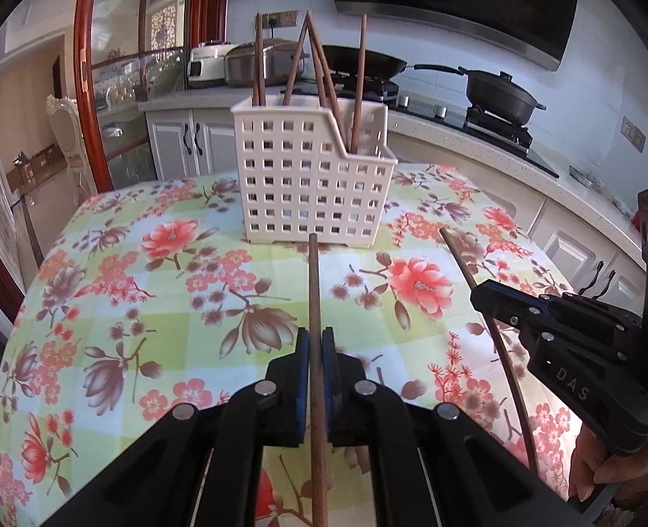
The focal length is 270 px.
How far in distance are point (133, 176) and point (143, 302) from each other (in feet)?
4.454

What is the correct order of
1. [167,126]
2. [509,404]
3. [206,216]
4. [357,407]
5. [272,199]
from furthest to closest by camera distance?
[167,126] > [206,216] > [272,199] > [509,404] > [357,407]

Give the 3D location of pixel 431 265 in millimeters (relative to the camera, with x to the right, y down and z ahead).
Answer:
(123, 1, 290)

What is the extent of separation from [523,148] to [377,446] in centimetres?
84.2

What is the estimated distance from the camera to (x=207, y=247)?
27.8 cm

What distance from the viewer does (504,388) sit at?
0.179 m

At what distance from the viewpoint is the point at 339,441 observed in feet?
0.195

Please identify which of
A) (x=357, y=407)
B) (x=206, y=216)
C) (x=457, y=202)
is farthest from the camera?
(x=457, y=202)

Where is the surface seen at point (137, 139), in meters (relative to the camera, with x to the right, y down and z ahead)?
(-0.988, -0.673, 1.049)

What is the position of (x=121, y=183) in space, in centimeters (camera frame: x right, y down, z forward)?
(-106.6, -43.1, 106.2)

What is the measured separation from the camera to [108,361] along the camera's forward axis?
6.39 inches

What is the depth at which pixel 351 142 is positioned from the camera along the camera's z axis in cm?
27.2

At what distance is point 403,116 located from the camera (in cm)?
51.2

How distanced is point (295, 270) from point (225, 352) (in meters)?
0.108

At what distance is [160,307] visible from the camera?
213mm

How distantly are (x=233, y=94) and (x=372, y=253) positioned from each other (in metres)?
0.739

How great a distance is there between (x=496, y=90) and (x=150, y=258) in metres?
0.858

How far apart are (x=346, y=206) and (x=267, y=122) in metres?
0.111

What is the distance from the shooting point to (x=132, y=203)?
0.341m

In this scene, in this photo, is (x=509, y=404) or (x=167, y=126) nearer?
(x=509, y=404)

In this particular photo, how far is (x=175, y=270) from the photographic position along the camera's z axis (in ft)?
0.816

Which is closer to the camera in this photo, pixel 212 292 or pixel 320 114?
pixel 320 114

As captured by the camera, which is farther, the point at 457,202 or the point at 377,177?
the point at 457,202
